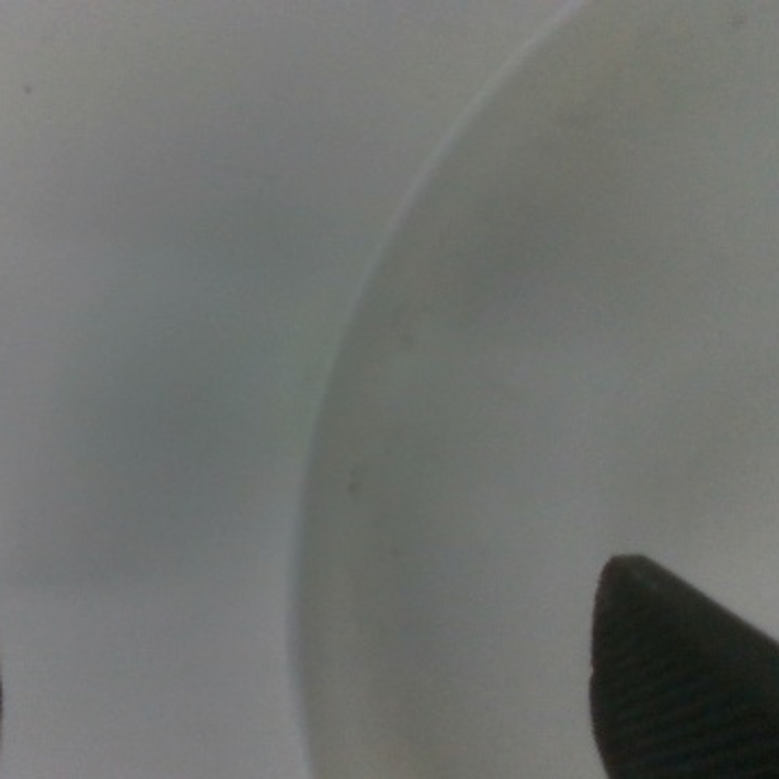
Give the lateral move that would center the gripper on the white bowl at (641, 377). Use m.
Probably 0.052 m to the right.
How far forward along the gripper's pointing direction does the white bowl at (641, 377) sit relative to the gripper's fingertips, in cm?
The white bowl at (641, 377): 3.7 cm.
